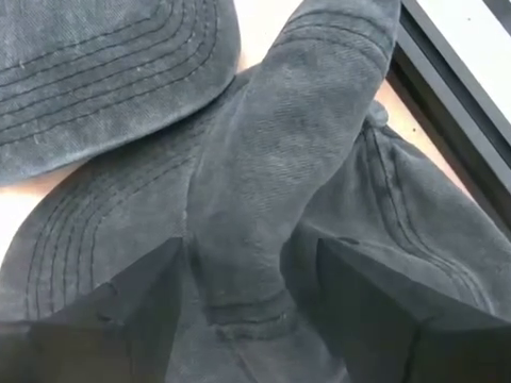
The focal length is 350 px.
Sideways distance, fingertips to the dark grey fabric hat at (30, 83) in cm? No need to be exact. Answer in a sentence.
I need to move sideways to line up with the dark grey fabric hat at (30, 83), and the move is 9 cm to the left.

How far in front of the end effector tip, along its axis, is the dark grey fabric hat at (30, 83) in cm? No need to be exact. Answer in a sentence.
To be level with the dark grey fabric hat at (30, 83), the gripper must still advance 5 cm.

How much should the hand move up or down, in its own frame, to line up with the dark grey fabric hat at (30, 83) in cm? No need to be exact. Answer in a sentence.
In the wrist view, the vertical jog that puts the tool tip in line with the dark grey fabric hat at (30, 83) is 5 cm up.

